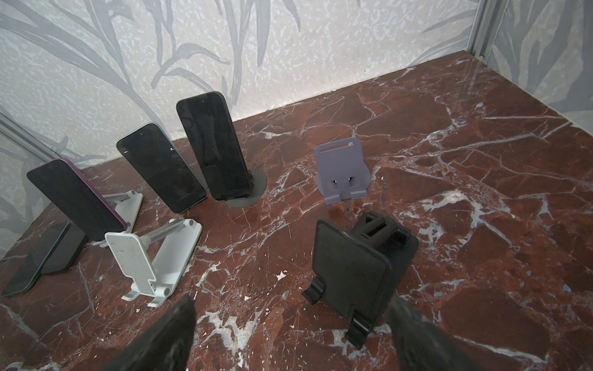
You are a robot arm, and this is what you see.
Question: From where this photo was taken, how far away is the purple-edged phone at (x=74, y=198)? Use millimetres.
Answer: 354

Question: Find the distance between the lilac stand at (x=342, y=173) and the camera. Use millimetres.
Answer: 279

Question: If I drew a straight line from the upright phone at (x=213, y=147) to the purple-edged phone at (x=74, y=198), how long would it be? Use millimetres.
Answer: 271

Question: whats closer to the camera the surface at (x=236, y=171) or the empty black stand at (x=351, y=276)
Answer: empty black stand at (x=351, y=276)

Question: how far is the empty black stand at (x=351, y=276) from the surface at (x=411, y=172) in real life
Use millimetres.
Answer: 197

